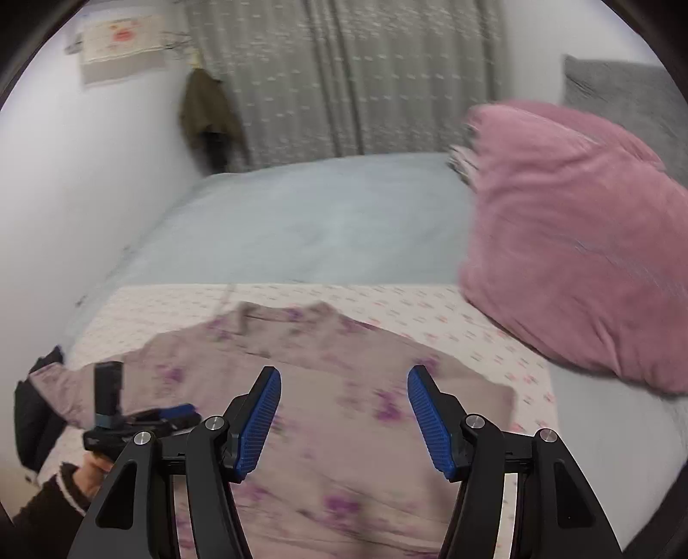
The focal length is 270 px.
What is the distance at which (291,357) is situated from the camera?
1.158 ft

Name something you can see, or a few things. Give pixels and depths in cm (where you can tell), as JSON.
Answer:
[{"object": "pale blue sheet", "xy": [309, 214], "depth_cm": 70.8}, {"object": "big pink pillow", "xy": [580, 241]}, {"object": "dark garment", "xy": [35, 413]}]

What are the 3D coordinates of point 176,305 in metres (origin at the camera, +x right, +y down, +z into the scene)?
(-0.403, 0.018, 0.536)

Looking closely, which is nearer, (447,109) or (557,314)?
(557,314)

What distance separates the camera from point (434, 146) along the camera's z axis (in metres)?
1.755

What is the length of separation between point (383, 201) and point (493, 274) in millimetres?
410

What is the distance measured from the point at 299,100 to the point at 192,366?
2003mm

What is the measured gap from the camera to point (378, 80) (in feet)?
4.635

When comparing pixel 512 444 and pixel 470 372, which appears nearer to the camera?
pixel 512 444

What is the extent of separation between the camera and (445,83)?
134.6 cm

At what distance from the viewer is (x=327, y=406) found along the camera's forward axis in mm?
288

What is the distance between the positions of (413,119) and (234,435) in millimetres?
2157

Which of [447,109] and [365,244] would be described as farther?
[447,109]

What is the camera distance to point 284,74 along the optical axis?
1388mm

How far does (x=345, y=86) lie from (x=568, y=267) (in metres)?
1.925

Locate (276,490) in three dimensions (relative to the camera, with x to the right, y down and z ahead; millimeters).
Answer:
(-74, 208, 221)

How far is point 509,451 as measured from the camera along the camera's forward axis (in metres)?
0.066

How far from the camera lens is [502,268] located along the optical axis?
13.92 inches
